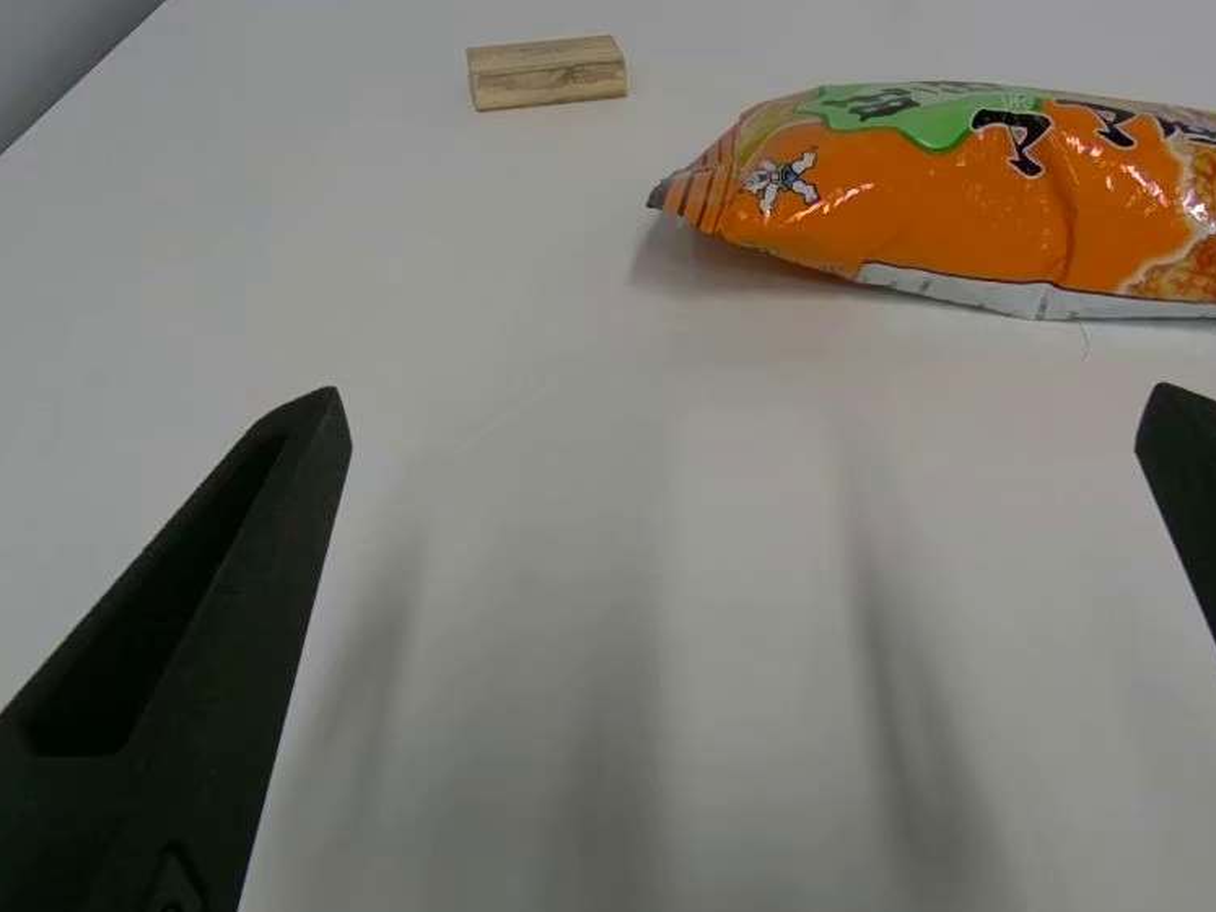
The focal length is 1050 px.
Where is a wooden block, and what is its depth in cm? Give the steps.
Position in the image: (572, 67)
Opposite edges: (469, 79), (624, 65)
Apparent span = sqrt((624 - 469)^2 + (79 - 65)^2) = 156 px
True span ≈ 6.1 cm
Depth = focal length * true span / apparent span = 1050 * 6.1 / 156 = 41.1 cm
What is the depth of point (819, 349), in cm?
29.6
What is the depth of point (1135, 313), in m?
0.30
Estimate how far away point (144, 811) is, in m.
0.07
